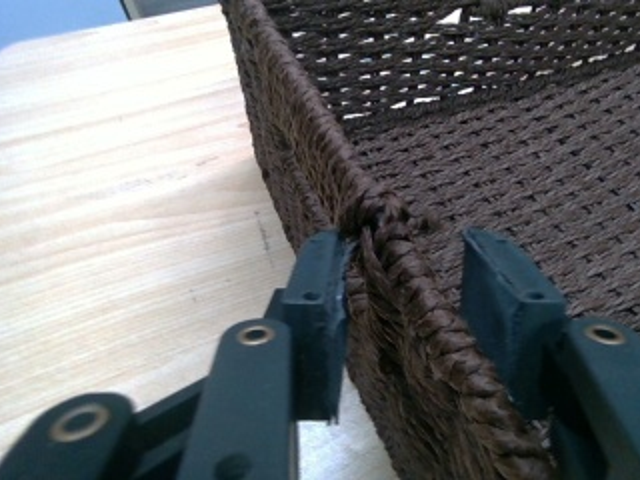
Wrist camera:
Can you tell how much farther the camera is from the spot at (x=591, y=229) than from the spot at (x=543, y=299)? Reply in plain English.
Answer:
Seen from the camera, the spot at (x=591, y=229) lies further off than the spot at (x=543, y=299) by about 0.151 metres.
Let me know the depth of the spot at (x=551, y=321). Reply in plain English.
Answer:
The distance from the camera to the spot at (x=551, y=321) comes out to 0.074 metres.
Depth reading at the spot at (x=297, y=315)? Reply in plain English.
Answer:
Measured from the camera, the spot at (x=297, y=315) is 0.077 metres away.
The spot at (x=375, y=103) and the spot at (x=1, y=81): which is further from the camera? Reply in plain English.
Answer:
Between the spot at (x=375, y=103) and the spot at (x=1, y=81), the one lying at greater depth is the spot at (x=1, y=81).
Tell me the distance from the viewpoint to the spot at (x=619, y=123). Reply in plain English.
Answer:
The camera is separated from the spot at (x=619, y=123) by 0.274 metres.
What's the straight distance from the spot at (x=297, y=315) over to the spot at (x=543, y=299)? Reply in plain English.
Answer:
The actual distance between the spot at (x=297, y=315) and the spot at (x=543, y=299) is close to 0.044 metres.
